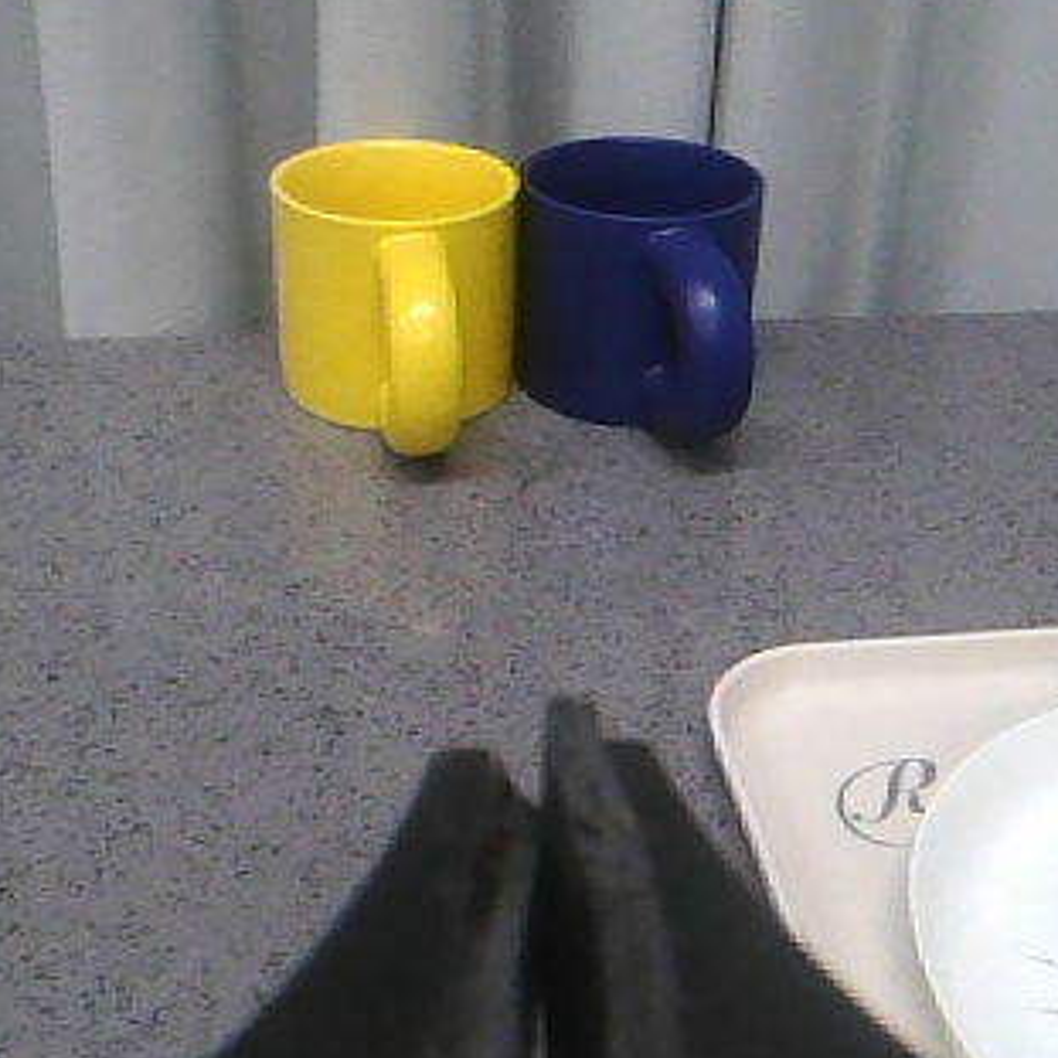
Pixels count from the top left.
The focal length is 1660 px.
Should I advise someone starting from the blue mug located at (634, 226) to search to the left in the image for the yellow mug located at (389, 226)? -> Yes.
Which of the blue mug located at (634, 226) or the yellow mug located at (389, 226) would a right-to-left scan of the image pass over first? -> The blue mug.
